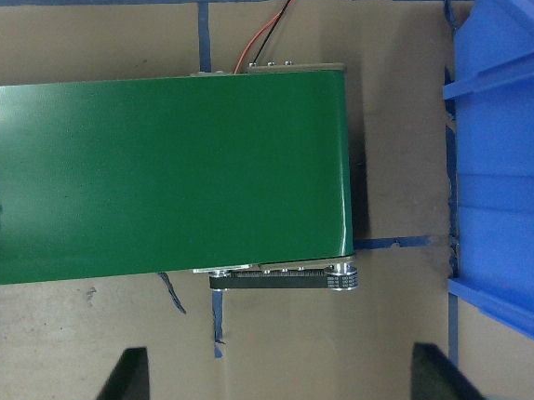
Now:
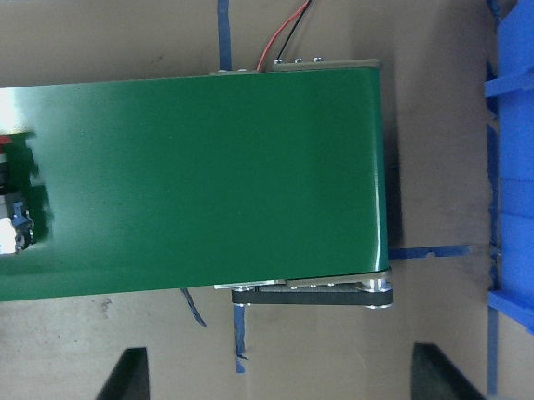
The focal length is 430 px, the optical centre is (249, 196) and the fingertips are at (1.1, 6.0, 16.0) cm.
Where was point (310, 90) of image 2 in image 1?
[282, 90]
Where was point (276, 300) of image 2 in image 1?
[251, 284]
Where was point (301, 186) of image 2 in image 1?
[273, 177]
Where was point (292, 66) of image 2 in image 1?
[265, 68]
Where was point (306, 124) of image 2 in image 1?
[278, 120]
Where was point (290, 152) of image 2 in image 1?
[263, 146]
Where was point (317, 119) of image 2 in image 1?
[288, 116]
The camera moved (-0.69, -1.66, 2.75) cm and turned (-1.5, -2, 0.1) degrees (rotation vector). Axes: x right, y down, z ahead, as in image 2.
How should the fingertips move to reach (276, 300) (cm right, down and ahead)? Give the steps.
Same point in image 1: (251, 284)
Lens distortion: small
With the camera's turn undone = (251, 284) rotated by (1.5, 2, -0.1) degrees = (266, 272)
Shift in y = 272 - 300 = -28 px
Pixels from centre = 272 - 196 = 76 px
Depth = (focal length * move down - pixels from centre * move ahead) / shift = (430 * (-1.66) - 76 * 2.75) / (-28) = (-713.8 - 209) / (-28) = -922.8 / (-28) = 33.0 cm
Right of the camera = (x - centre x) * depth / focal length = (276 - 249) * 33.0 / 430 = 2.1 cm
Down from the camera = (y - centre y) * depth / focal length = (300 - 196) * 33.0 / 430 = 8.0 cm
Offset = (right, down, depth) - fingertips = (2.1, 8.0, 33.0) - (1.1, 6.0, 16.0) = (1.0, 2.0, 17.0) cm
Between the fingers? no
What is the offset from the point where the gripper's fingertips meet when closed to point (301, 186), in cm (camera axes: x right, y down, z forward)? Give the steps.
Same point in image 1: (273, 177)
Lens distortion: small
With the camera's turn undone = (273, 177) rotated by (1.5, 2, -0.1) degrees = (288, 166)
Shift in y = 166 - 186 = -20 px
Pixels from centre = 166 - 196 = -30 px
Depth = (focal length * move down - pixels from centre * move ahead) / shift = (430 * (-1.66) - (-30) * 2.75) / (-20) = (-713.8 - (-82.5)) / (-20) = -631.3 / (-20) = 31.6 cm
Right of the camera = (x - centre x) * depth / focal length = (301 - 249) * 31.6 / 430 = 3.8 cm
Down from the camera = (y - centre y) * depth / focal length = (186 - 196) * 31.6 / 430 = -0.7 cm
Offset = (right, down, depth) - fingertips = (3.8, -0.7, 31.6) - (1.1, 6.0, 16.0) = (2.7, -6.7, 15.6) cm
Between the fingers? no
